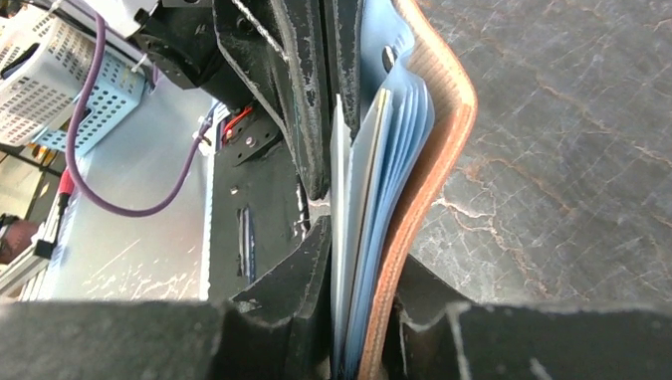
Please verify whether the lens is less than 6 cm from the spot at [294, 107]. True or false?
False.

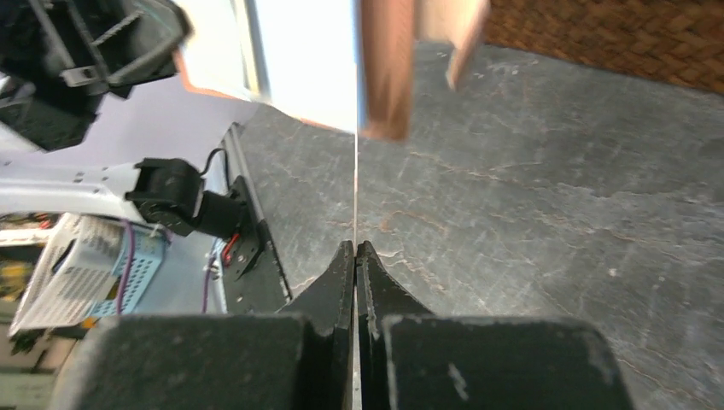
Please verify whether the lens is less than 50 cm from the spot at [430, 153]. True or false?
True.

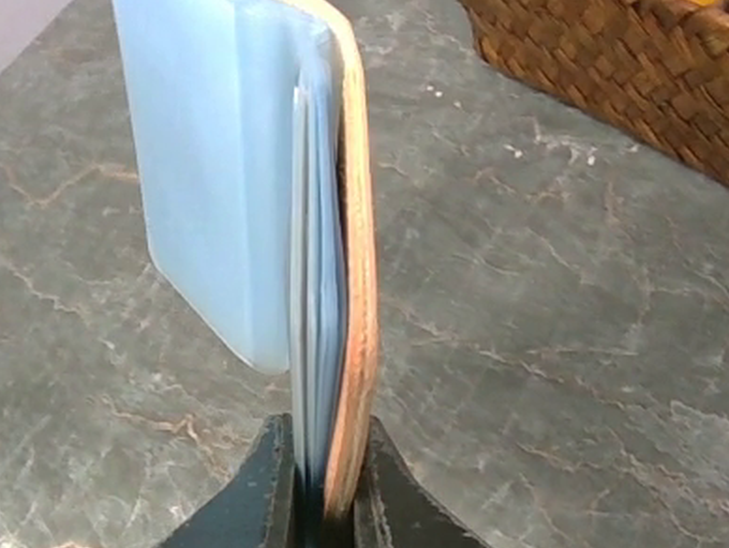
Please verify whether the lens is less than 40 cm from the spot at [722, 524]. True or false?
True.

